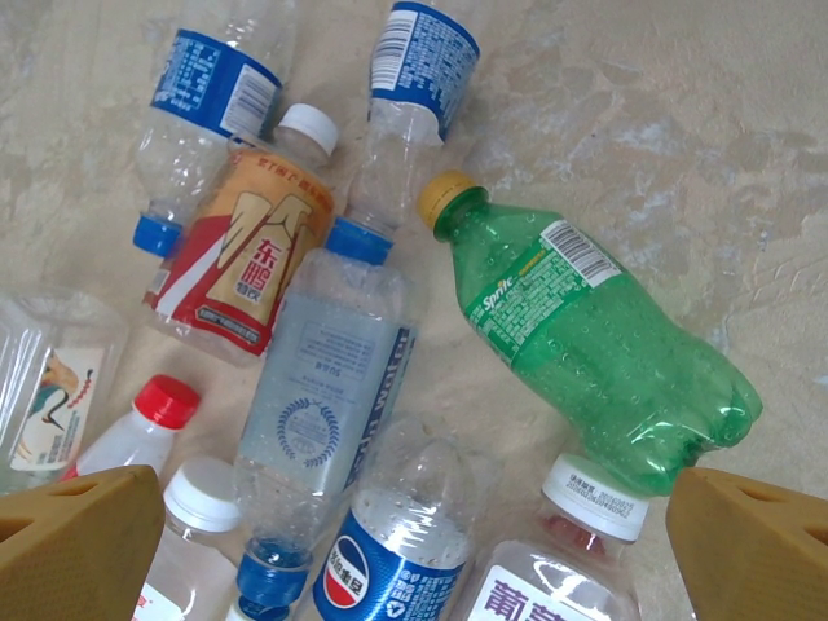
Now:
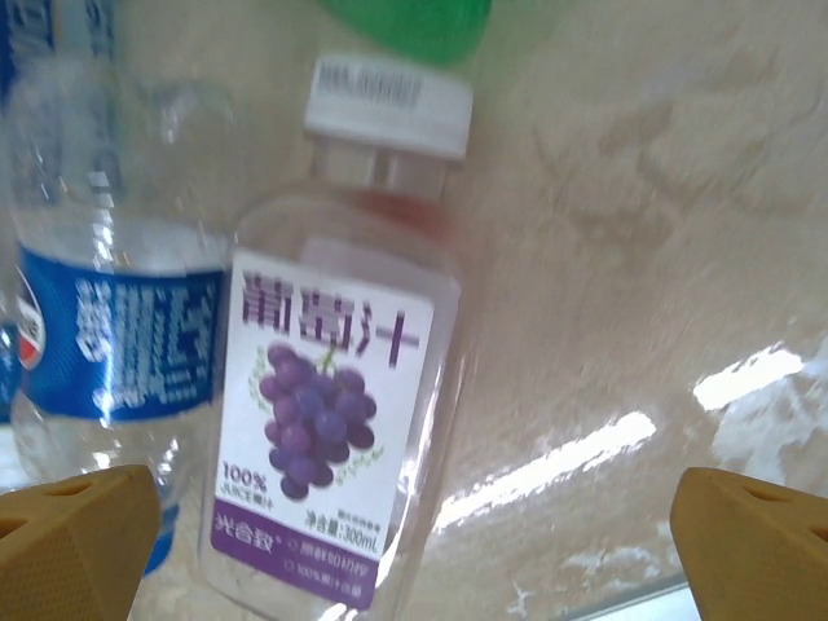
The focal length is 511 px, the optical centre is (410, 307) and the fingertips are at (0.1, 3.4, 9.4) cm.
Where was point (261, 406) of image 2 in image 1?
out of view
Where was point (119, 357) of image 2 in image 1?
[406, 617]
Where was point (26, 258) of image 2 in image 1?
[363, 535]
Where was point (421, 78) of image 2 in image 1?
[632, 503]
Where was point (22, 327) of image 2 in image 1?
[342, 579]
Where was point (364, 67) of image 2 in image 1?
[603, 490]
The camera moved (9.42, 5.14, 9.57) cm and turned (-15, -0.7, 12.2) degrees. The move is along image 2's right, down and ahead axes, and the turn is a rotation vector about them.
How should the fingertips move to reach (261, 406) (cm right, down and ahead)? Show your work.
Match in image 1: out of view, so can't triangulate
Depth ~ 13.6 cm
Right of the camera = (x - centre x) * depth / focal length = (261 - 410) * 13.6 / 511 = -4.0 cm
Down from the camera = (y - centre y) * depth / focal length = (406 - 307) * 13.6 / 511 = 2.6 cm
Offset = (right, down, depth) - fingertips = (-4.0, 2.6, 13.6) - (0.1, 3.4, 9.4) = (-4.1, -0.8, 4.2) cm
Is that point where the fingertips would close? no
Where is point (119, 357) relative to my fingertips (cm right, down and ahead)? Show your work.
Match in image 1: (406, 617)
Lens distortion: small
With the camera's turn undone = (406, 617) rotated by (15, 0.7, -12.2) degrees = (458, 451)
Disparity in x = 458 - 119 = 339 px
Pixels from centre = 458 - 410 = 48 px
Depth = (focal length * move right - pixels from centre * move ahead) / disparity = (511 * 9.42 - 48 * 9.57) / 339 = (4813.62 - 459.36) / 339 = 4354.26 / 339 = 12.8 cm
Right of the camera = (x - centre x) * depth / focal length = (119 - 410) * 12.8 / 511 = -7.3 cm
Down from the camera = (y - centre y) * depth / focal length = (357 - 307) * 12.8 / 511 = 1.3 cm
Offset = (right, down, depth) - fingertips = (-7.3, 1.3, 12.8) - (0.1, 3.4, 9.4) = (-7.4, -2.1, 3.4) cm
Is that point where the fingertips would close? no
